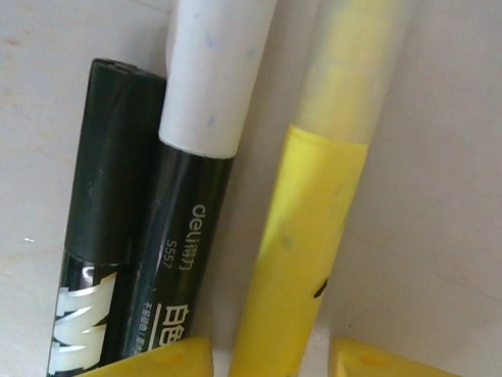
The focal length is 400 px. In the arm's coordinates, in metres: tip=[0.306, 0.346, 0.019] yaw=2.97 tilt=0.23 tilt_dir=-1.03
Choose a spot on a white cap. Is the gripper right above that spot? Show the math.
White cap: at (217, 50)
Spot straight below the gripper: (271, 357)
Gap right in the picture ≈ -0.007 m
Gap up in the picture ≈ 0.066 m
Picture right, in the arm's axes = (cos(yaw), sin(yaw)) = (cos(2.97), sin(2.97)) = (-0.985, 0.171)
Picture up, in the arm's axes = (-sin(yaw), cos(yaw)) = (-0.171, -0.985)
Move = gap right × picture right + gap up × picture up = -0.007 × (-0.985, 0.171) + 0.066 × (-0.171, -0.985) = (-0.004, -0.066) m
Target = tip + move = (0.306, 0.346) + (-0.004, -0.066) = (0.302, 0.280) m
Length of the move = √((-0.004)² + (-0.066)²) = 0.066 m
Lined up (within 0.02 m)? 0.066 ≥ 0.02, so no
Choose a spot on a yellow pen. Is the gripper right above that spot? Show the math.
Yellow pen: at (303, 234)
Spot straight below the gripper: (271, 357)
Gap right in the picture ≈ 0.008 m
Gap up in the picture ≈ 0.035 m
Picture right, in the arm's axes = (cos(yaw), sin(yaw)) = (cos(2.97), sin(2.97)) = (-0.985, 0.171)
Picture up, in the arm's axes = (-sin(yaw), cos(yaw)) = (-0.171, -0.985)
Move = gap right × picture right + gap up × picture up = 0.008 × (-0.985, 0.171) + 0.035 × (-0.171, -0.985) = (-0.014, -0.033) m
Target = tip + move = (0.306, 0.346) + (-0.014, -0.033) = (0.292, 0.313) m
Length of the move = √((-0.014)² + (-0.033)²) = 0.036 m
Lined up (within 0.02 m)? 0.036 ≥ 0.02, so no
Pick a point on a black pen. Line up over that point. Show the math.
Black pen: at (104, 203)
Spot straight below the gripper: (271, 357)
Gap right in the picture ≈ -0.030 m
Gap up in the picture ≈ 0.038 m
Picture right, in the arm's axes = (cos(yaw), sin(yaw)) = (cos(2.97), sin(2.97)) = (-0.985, 0.171)
Picture up, in the arm's axes = (-sin(yaw), cos(yaw)) = (-0.171, -0.985)
Move = gap right × picture right + gap up × picture up = -0.030 × (-0.985, 0.171) + 0.038 × (-0.171, -0.985) = (0.023, -0.043) m
Target = tip + move = (0.306, 0.346) + (0.023, -0.043) = (0.329, 0.303) m
Length of the move = √(0.023² + (-0.043)²) = 0.049 m
Lined up before the move (within 0.02 m)? 0.049 ≥ 0.02, so no
